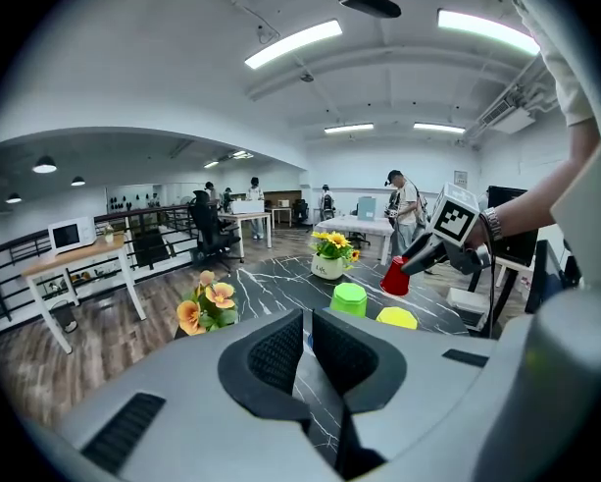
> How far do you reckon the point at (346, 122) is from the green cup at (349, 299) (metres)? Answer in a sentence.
The segment joining the point at (346, 122) and the green cup at (349, 299) has a length of 5.020 metres.
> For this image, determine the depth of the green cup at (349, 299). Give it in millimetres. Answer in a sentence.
From where the picture was taken, the green cup at (349, 299) is about 190 millimetres away.
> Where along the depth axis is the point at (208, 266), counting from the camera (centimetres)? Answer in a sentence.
The point at (208, 266) sits 218.5 centimetres from the camera.
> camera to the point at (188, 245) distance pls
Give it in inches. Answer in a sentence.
The camera is separated from the point at (188, 245) by 98.5 inches.
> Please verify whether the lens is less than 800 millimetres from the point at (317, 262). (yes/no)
Yes.
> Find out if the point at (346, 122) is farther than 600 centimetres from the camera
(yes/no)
No.
